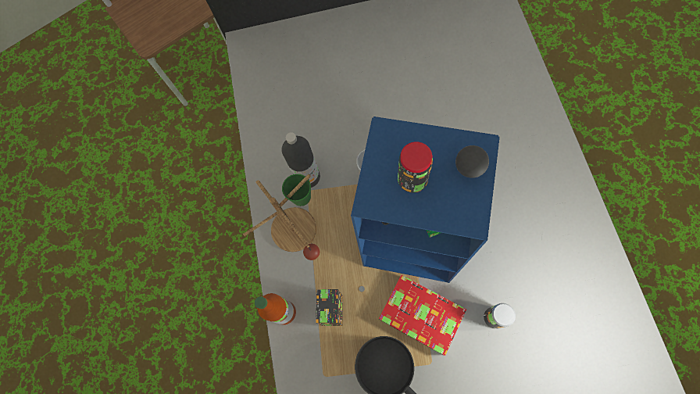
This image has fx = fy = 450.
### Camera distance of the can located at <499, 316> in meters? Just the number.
1.29

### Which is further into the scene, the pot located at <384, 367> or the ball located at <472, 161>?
pot

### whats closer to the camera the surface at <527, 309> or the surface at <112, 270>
surface at <527, 309>

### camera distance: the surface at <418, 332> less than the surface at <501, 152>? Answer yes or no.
Yes.

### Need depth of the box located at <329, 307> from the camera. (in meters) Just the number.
1.31

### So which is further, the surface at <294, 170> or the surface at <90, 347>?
surface at <90, 347>

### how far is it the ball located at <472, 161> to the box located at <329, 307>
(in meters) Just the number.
0.64

